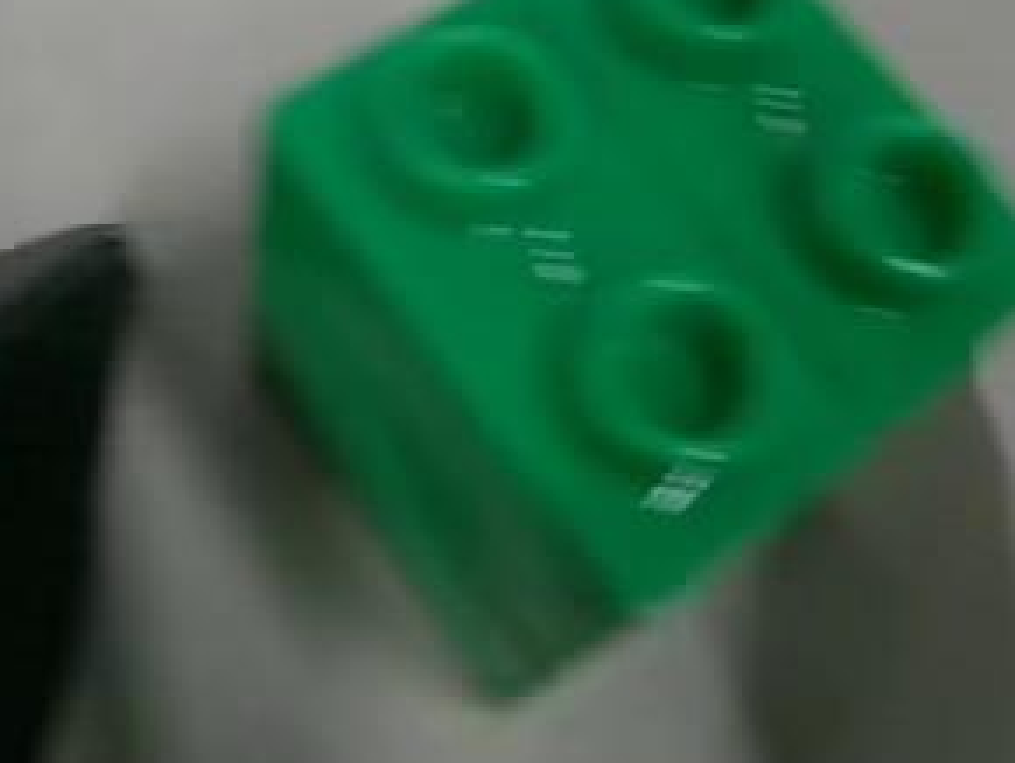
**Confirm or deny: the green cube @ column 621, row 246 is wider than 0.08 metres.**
No

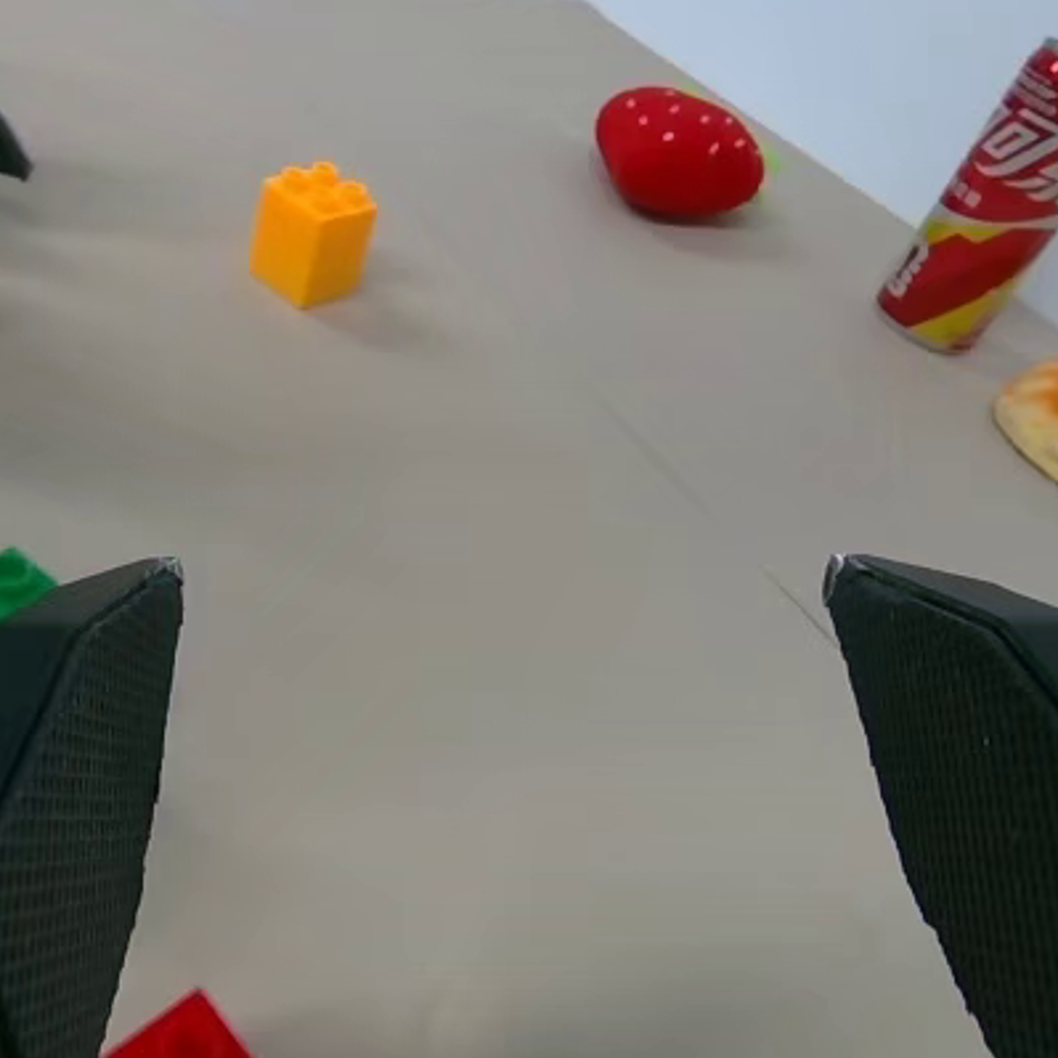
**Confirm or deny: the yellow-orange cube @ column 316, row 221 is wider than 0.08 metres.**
No

